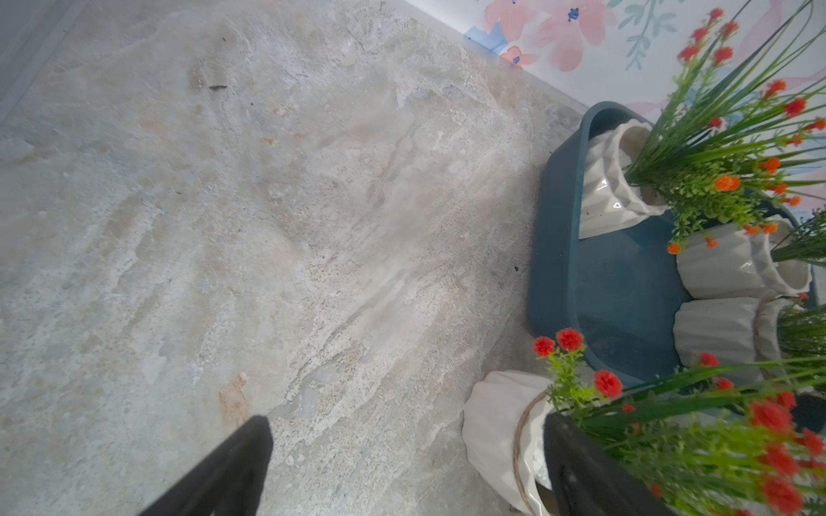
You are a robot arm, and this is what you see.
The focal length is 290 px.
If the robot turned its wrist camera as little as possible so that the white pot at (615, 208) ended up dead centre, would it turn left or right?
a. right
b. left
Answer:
a
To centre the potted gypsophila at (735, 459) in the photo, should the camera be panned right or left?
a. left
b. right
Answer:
b
